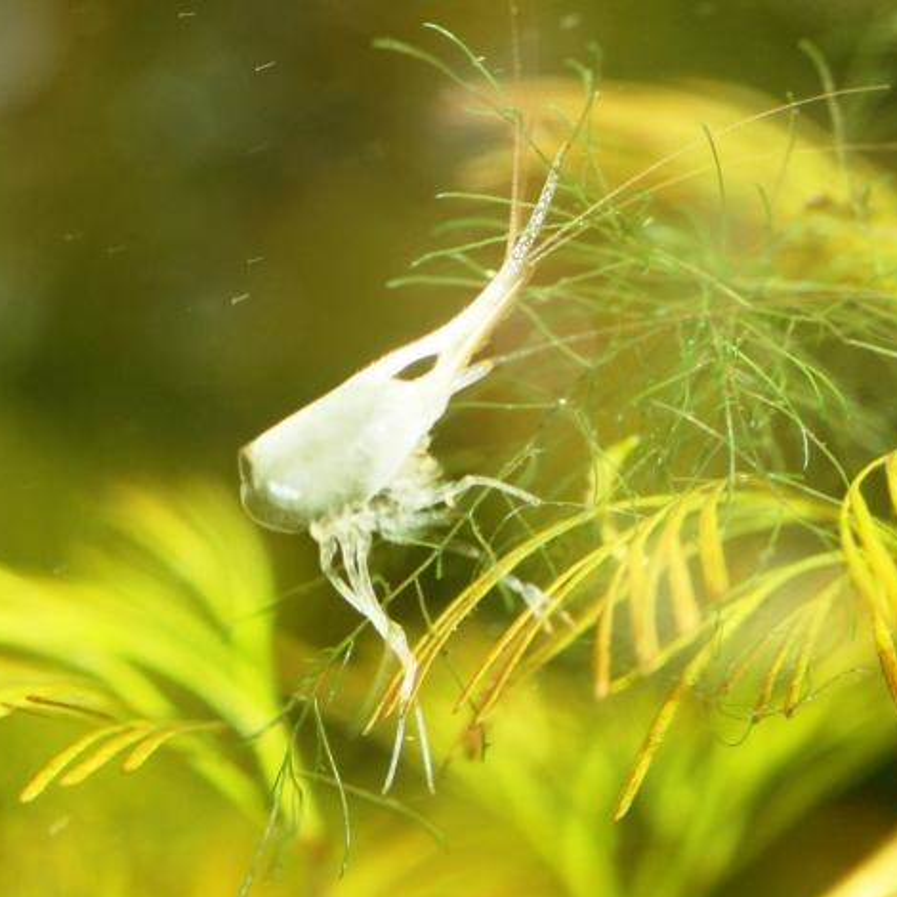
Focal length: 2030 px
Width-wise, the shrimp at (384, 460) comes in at 0.010 metres.
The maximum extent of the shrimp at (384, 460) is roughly 0.025 metres.
